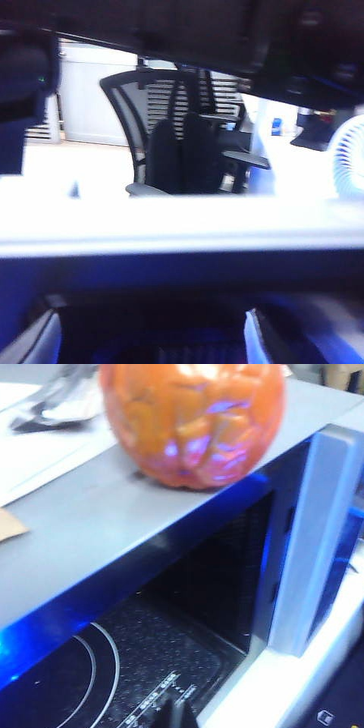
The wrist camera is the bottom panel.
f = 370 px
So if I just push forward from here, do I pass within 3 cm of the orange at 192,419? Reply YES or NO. NO
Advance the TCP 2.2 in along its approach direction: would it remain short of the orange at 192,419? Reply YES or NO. YES
